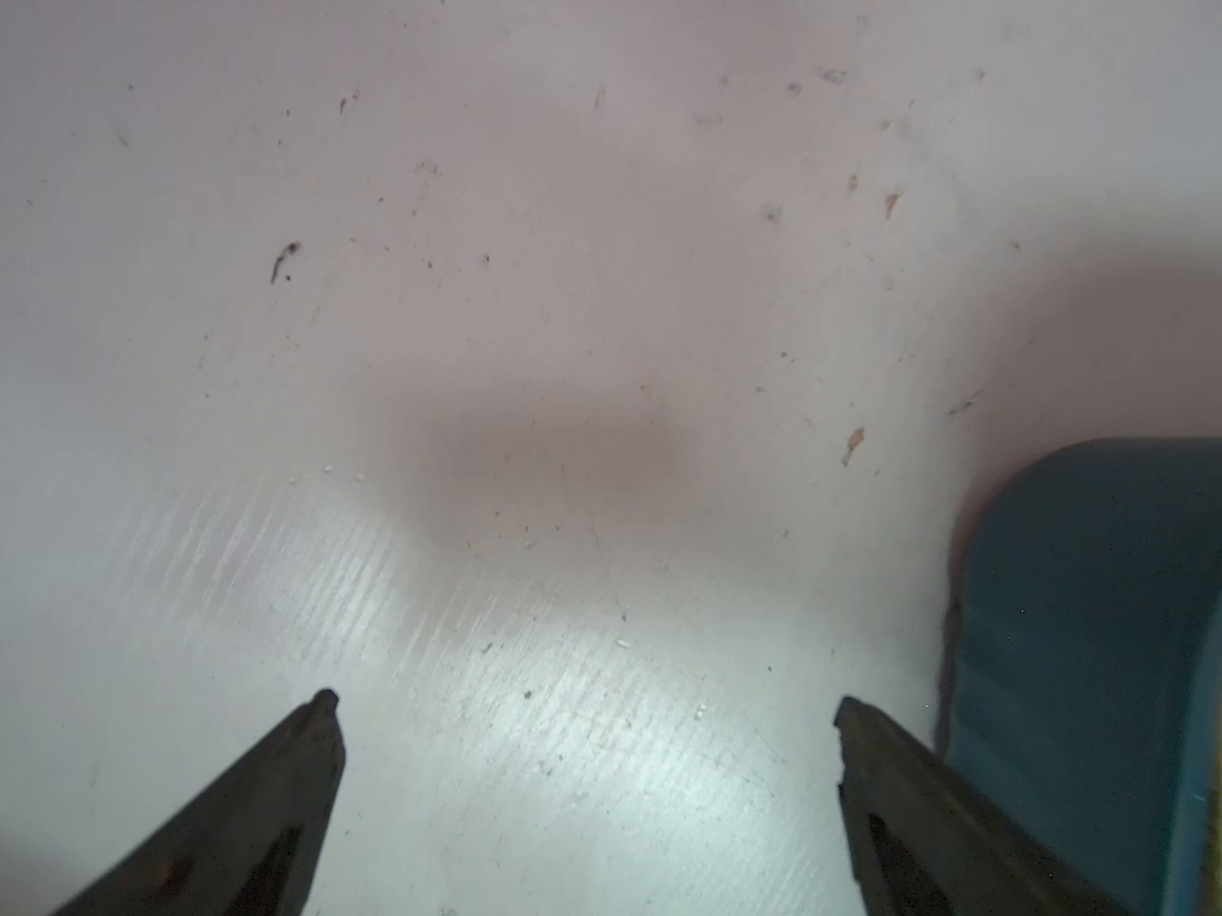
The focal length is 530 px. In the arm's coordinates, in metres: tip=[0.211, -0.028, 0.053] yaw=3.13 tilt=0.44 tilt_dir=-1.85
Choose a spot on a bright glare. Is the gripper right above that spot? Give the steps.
Bright glare: pixel (520, 669)
Where the gripper would land: (557, 632)
Offset right in the image ≈ -0.010 m
Offset up in the image ≈ -0.009 m
Image right, in the arm's axes = (cos(yaw), sin(yaw)) = (cos(3.13), sin(3.13)) = (-1.000, 0.012)
Image up, in the arm's axes = (-sin(yaw), cos(yaw)) = (-0.012, -1.000)
Move = offset right × image right + offset up × image up = -0.010 × (-1.000, 0.012) + (-0.009) × (-0.012, -1.000) = (0.010, 0.009) m
Goal = tip + move = (0.211, -0.028) + (0.010, 0.009) = (0.221, -0.019) m
Length of the move = √(0.010² + 0.009²) = 0.013 m
Lined up (within 0.02 m)? 0.013 < 0.02, so yes
